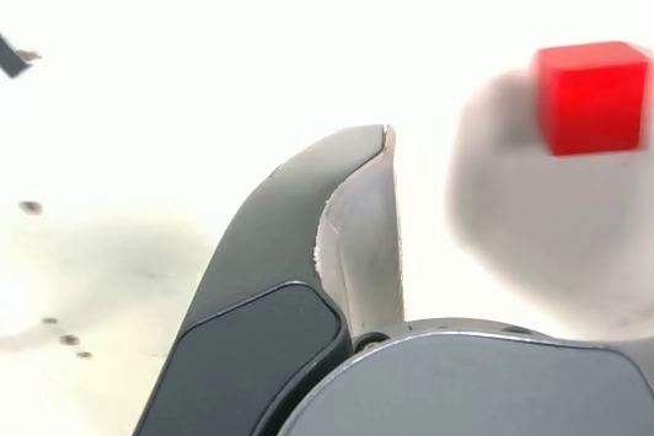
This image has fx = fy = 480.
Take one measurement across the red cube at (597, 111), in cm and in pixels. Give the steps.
Actual span ≈ 5.0 cm
Edge pixels: (593, 43), (600, 152)
Apparent span = √((600 - 593)² + (152 - 43)²) = 109 px
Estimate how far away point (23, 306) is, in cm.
34.2
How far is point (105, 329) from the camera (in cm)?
34.7
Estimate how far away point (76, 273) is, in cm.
32.3
